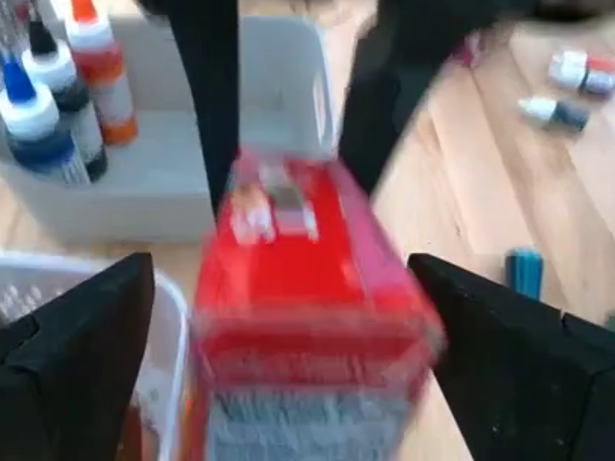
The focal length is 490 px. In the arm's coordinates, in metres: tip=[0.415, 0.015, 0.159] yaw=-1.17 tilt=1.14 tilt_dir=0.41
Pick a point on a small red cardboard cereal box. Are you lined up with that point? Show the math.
Small red cardboard cereal box: pixel (317, 330)
Where the gripper would land if lowered vertically: (284, 279)
Offset right in the image ≈ 0.002 m
Offset up in the image ≈ -0.028 m
Image right, in the arm's axes = (cos(yaw), sin(yaw)) = (cos(-1.17), sin(-1.17)) = (0.390, -0.921)
Image up, in the arm's axes = (-sin(yaw), cos(yaw)) = (0.921, 0.390)
Move = offset right × image right + offset up × image up = 0.002 × (0.390, -0.921) + (-0.028) × (0.921, 0.390) = (-0.025, -0.013) m
Goal = tip + move = (0.415, 0.015) + (-0.025, -0.013) = (0.390, 0.002) m
Distance to move = √((-0.025)² + (-0.013)²) = 0.028 m
Lined up (within 0.02 m)? 0.028 ≥ 0.02, so no
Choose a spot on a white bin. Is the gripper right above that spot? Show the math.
White bin: pixel (146, 202)
Where the gripper would land if lowered vertically: (284, 279)
Offset right in the image ≈ -0.064 m
Offset up in the image ≈ 0.126 m
Image right, in the arm's axes = (cos(yaw), sin(yaw)) = (cos(-1.17), sin(-1.17)) = (0.390, -0.921)
Image up, in the arm's axes = (-sin(yaw), cos(yaw)) = (0.921, 0.390)
Move = offset right × image right + offset up × image up = -0.064 × (0.390, -0.921) + 0.126 × (0.921, 0.390) = (0.091, 0.108) m
Goal = tip + move = (0.415, 0.015) + (0.091, 0.108) = (0.506, 0.123) m
Distance to move = √(0.091² + 0.108²) = 0.141 m
Lined up (within 0.02 m)? 0.141 ≥ 0.02, so no
